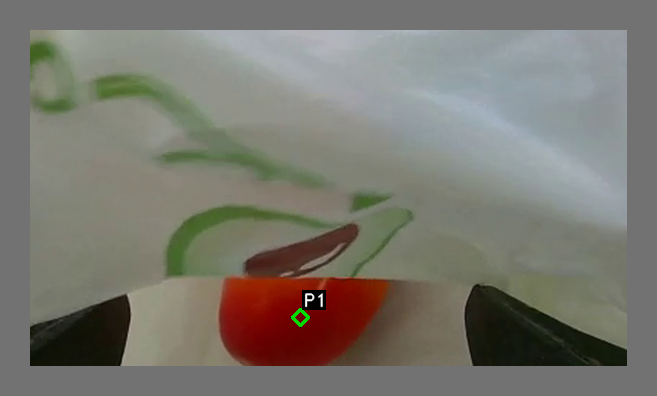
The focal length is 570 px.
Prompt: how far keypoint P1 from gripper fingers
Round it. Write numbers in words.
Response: four centimetres

